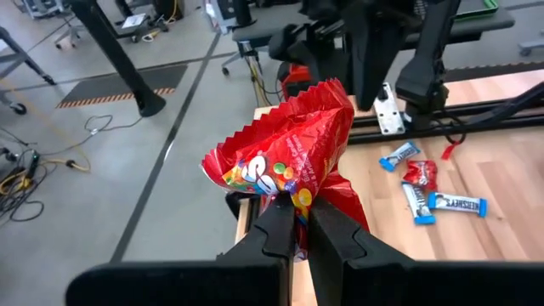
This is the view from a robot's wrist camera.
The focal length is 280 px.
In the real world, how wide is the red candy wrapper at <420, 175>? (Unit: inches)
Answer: 2 in
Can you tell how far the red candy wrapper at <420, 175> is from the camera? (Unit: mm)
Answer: 539 mm
